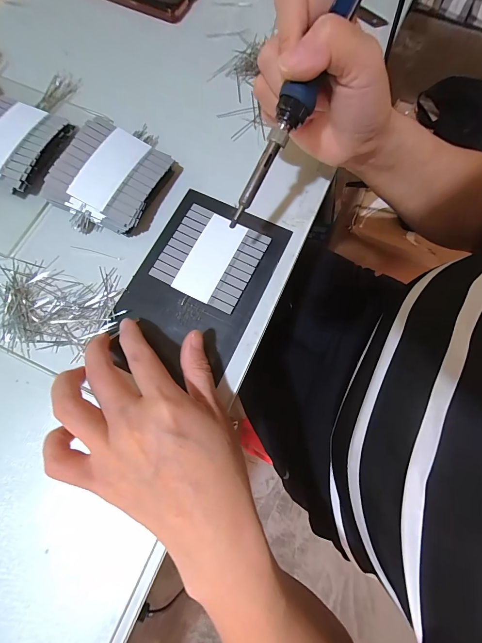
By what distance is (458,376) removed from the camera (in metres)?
0.20

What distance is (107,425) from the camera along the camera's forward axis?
17.1cm

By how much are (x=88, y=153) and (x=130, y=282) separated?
11.6cm

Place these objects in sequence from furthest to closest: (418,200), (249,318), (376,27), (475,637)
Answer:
(376,27)
(418,200)
(249,318)
(475,637)

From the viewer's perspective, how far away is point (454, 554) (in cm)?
15.4

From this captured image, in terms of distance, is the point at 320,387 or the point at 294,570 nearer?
the point at 320,387

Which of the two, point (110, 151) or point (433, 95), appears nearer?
point (110, 151)

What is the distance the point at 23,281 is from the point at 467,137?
0.77 m

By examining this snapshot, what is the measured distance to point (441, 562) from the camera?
0.16 meters

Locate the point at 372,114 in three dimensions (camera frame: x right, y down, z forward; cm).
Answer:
(8.5, -13.3, 19.1)

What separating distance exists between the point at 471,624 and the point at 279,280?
0.744 ft

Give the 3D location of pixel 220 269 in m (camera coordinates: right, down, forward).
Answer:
(-0.018, -0.045, 0.256)

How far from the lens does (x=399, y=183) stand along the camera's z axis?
263 mm

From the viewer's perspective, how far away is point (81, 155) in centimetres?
25.4

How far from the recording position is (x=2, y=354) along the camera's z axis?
0.23 m

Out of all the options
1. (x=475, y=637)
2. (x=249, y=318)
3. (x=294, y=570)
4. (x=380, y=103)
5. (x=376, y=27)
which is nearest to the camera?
(x=475, y=637)

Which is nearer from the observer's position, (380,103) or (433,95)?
(380,103)

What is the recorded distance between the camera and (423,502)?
0.17 metres

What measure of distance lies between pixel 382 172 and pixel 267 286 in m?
0.14

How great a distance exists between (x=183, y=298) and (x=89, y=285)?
0.08 m

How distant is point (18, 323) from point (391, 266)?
57.0 cm

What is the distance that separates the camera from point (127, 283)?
0.26 meters

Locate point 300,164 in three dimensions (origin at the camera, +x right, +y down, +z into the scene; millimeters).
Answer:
(57, -150, 284)
